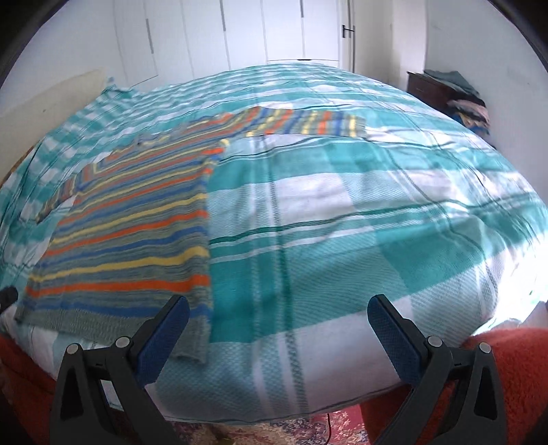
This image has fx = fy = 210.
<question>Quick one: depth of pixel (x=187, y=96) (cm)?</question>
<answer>Close to 75.4cm.</answer>
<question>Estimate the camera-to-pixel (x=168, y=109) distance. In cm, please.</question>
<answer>Estimated at 61.0cm.</answer>
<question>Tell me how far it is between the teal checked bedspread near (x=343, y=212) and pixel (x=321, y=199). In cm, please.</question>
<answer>About 2.8cm apart.</answer>
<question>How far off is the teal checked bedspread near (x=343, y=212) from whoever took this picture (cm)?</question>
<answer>The depth is 18.8cm.</answer>
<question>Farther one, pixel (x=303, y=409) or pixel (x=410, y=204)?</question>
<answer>It's pixel (x=410, y=204).</answer>
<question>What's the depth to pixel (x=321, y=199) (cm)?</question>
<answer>It's 20.5cm away.</answer>
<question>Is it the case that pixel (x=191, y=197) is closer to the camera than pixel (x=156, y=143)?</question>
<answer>Yes</answer>
